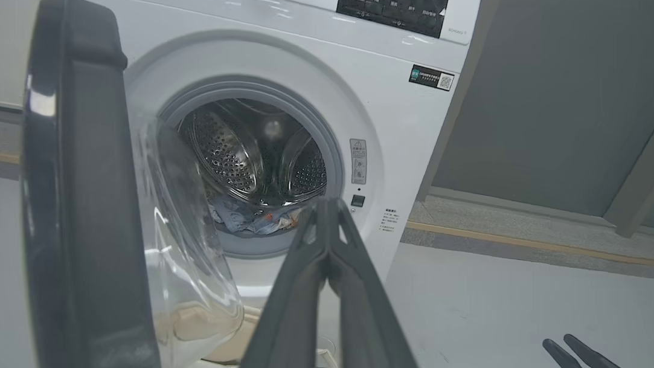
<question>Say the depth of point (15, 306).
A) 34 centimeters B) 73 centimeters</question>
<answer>B</answer>
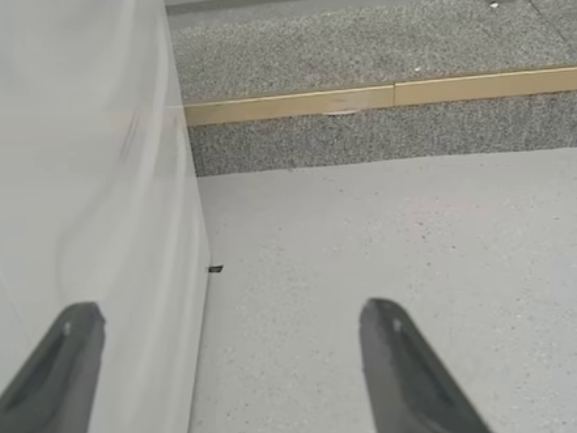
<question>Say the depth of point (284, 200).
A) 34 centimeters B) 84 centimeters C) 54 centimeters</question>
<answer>B</answer>
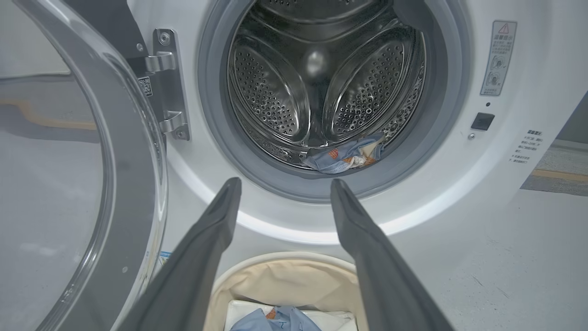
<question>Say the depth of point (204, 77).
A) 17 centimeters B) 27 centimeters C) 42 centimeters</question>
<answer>B</answer>
